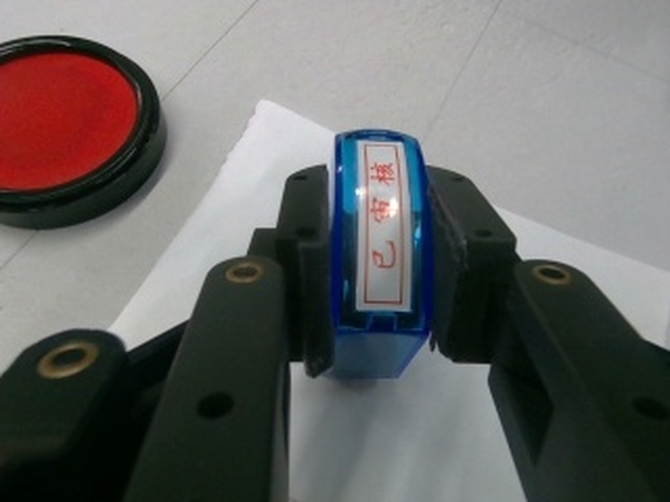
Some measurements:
- Please report the distance between the lens and the spot at [656, 134]. Answer in cm. Digits only.
= 17.8
- Please report the distance between the lens and the spot at [279, 379]. Answer in cm. Digits only.
= 5.8
- Please report the distance between the lens and the spot at [426, 482]. Answer in cm. Digits only.
= 11.7
- Please report the distance between the lens and the spot at [618, 116]. Answer in cm. Digits only.
= 18.1
- Please report the distance between the lens and the spot at [336, 406]. Answer in cm. Digits only.
= 12.4
- Please report the distance between the lens and the spot at [514, 348]. Answer in cm. Digits only.
= 7.6
- The spot at [114, 90] — depth in cm? Digits only.
= 15.1
